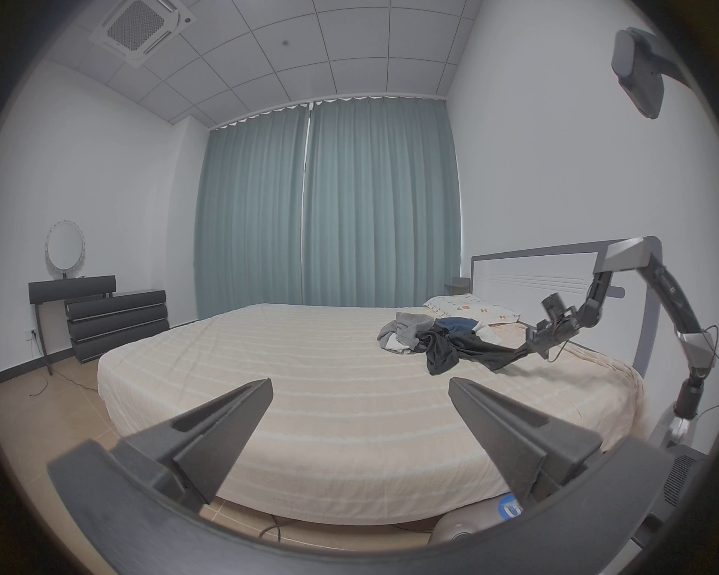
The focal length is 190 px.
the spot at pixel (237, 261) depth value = 2.09 m
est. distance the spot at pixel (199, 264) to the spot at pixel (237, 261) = 0.68 m
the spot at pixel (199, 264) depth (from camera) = 2.14 m
